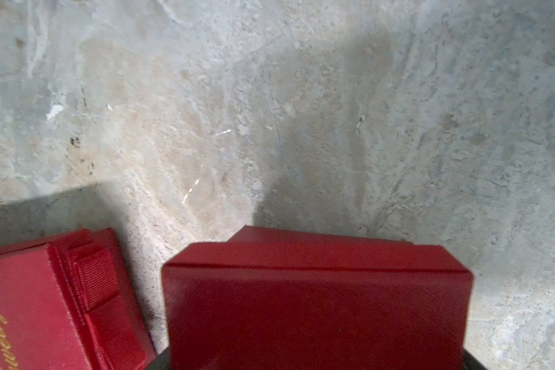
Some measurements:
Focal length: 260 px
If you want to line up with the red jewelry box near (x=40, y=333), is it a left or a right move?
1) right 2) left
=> 2
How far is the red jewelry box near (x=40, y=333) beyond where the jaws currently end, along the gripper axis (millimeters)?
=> 14 millimeters
